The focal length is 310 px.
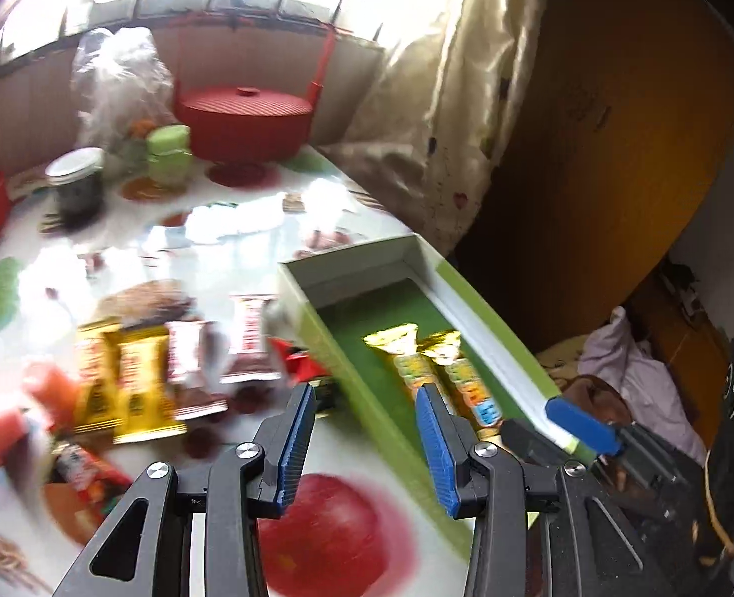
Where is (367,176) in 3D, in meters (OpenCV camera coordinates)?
(0.001, -0.265, 0.633)

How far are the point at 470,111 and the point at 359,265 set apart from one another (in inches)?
21.27

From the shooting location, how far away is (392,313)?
0.860ft

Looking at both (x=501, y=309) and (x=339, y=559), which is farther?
(x=501, y=309)

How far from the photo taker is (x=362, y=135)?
0.67 m

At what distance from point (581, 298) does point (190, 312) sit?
38.65 inches

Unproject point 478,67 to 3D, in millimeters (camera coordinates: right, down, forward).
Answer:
(247, -513, 504)

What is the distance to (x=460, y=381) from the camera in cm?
20.9

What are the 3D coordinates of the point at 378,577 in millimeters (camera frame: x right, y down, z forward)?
(7, 159, 122)

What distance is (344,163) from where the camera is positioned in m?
0.64

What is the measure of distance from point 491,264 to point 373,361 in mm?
866

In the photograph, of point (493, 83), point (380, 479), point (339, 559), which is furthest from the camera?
point (493, 83)

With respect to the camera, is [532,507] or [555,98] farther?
[555,98]

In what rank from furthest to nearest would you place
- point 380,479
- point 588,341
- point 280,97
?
point 588,341
point 280,97
point 380,479

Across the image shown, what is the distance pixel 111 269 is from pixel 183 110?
267 mm

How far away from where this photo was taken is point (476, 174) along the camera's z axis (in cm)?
63.2

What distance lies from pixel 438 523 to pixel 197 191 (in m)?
0.39

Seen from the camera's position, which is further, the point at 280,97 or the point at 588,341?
the point at 588,341

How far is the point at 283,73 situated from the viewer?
0.49 metres

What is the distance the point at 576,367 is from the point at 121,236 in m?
1.03

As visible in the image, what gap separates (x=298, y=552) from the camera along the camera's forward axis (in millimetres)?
122

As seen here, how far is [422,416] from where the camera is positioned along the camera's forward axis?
10.7 centimetres

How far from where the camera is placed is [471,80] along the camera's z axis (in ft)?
1.73
